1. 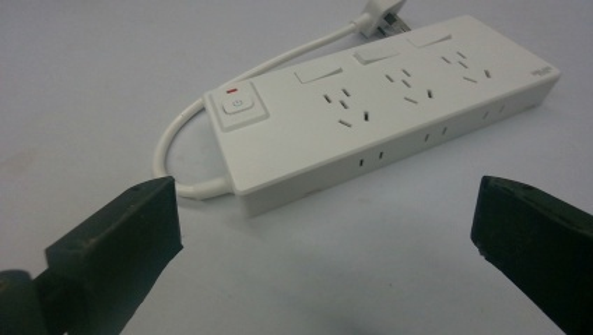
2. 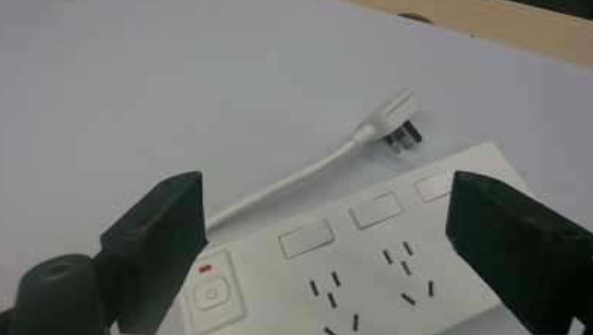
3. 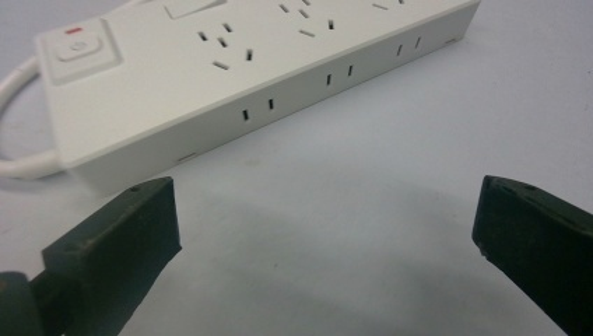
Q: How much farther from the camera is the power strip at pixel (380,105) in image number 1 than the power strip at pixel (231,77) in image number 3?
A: 4.9 cm
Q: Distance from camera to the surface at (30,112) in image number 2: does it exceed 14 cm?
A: yes
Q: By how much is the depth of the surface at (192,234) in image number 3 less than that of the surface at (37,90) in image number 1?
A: 13.5 cm
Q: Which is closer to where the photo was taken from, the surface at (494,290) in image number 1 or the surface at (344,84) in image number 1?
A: the surface at (494,290) in image number 1
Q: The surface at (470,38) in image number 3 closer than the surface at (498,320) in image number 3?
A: no
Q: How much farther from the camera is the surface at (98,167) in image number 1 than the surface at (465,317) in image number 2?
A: 3.2 cm
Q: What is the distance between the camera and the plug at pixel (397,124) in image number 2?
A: 21.0 cm
